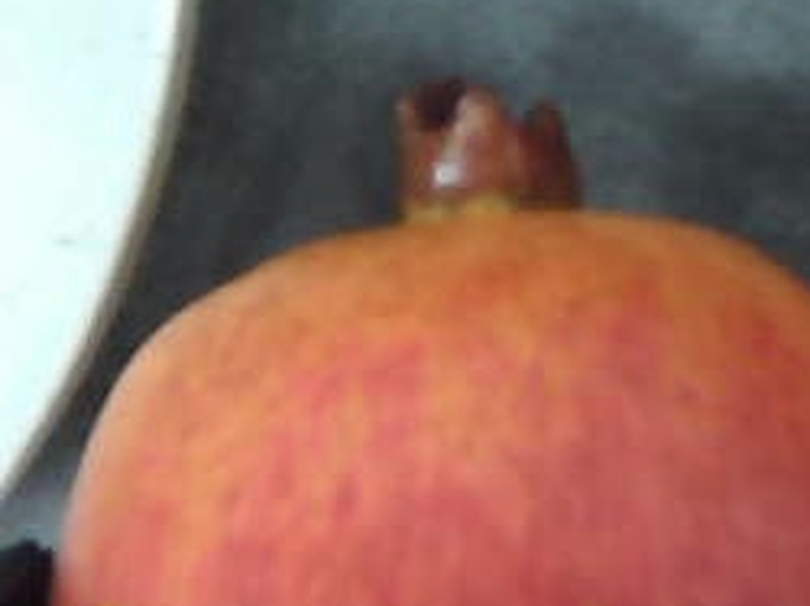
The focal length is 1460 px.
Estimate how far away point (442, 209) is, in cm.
11.7
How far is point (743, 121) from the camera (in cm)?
16.0
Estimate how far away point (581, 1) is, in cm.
16.4
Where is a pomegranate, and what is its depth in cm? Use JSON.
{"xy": [507, 597], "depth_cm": 9.2}
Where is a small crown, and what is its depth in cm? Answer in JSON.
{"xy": [484, 150], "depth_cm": 11.9}
